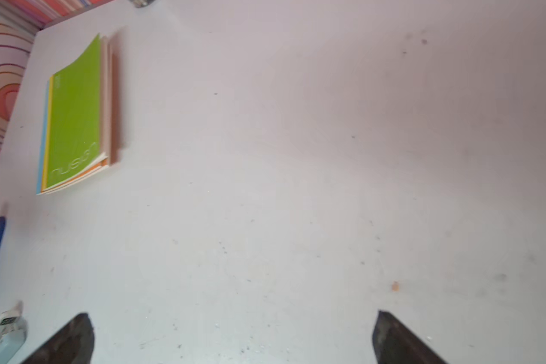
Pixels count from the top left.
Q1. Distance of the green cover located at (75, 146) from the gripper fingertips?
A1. 17 inches

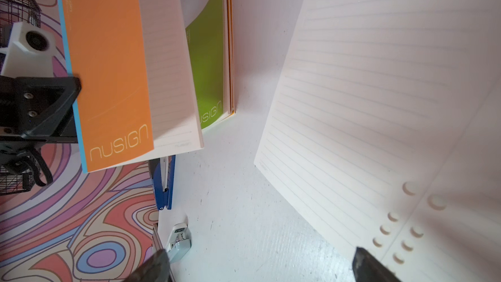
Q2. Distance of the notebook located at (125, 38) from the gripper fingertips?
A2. 9 inches

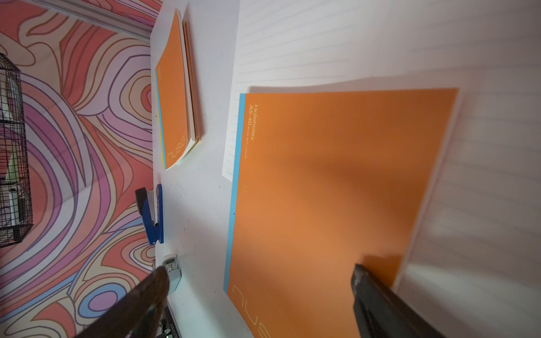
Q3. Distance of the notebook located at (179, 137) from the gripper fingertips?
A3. 11 inches

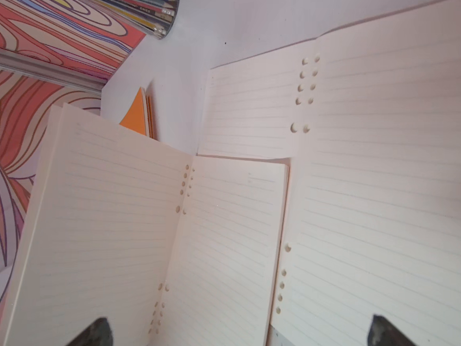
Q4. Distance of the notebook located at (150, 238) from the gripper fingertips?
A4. 9 inches

